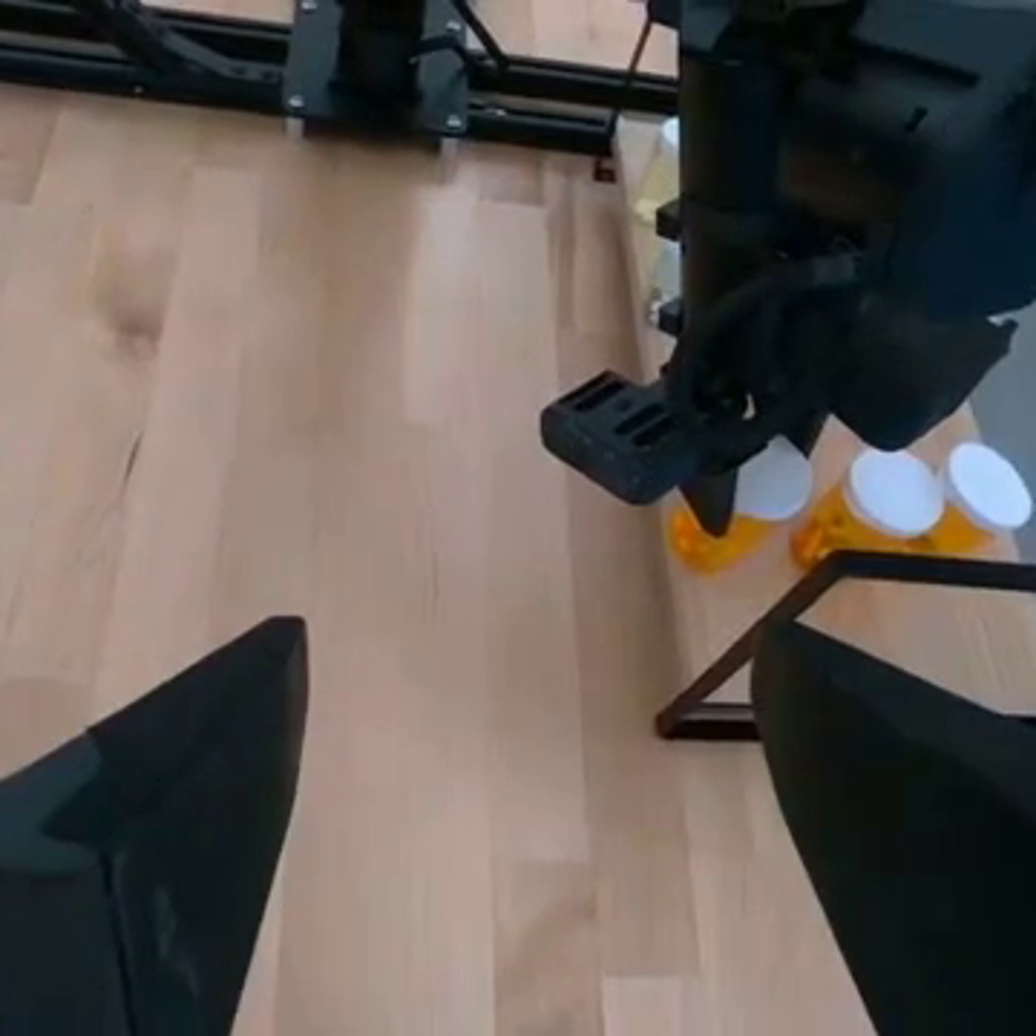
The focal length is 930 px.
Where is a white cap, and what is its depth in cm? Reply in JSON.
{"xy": [982, 484], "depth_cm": 42.9}
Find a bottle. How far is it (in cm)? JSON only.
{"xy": [882, 507], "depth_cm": 41.7}
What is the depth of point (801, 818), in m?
0.095
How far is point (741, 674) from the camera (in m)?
0.433
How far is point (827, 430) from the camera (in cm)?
52.0
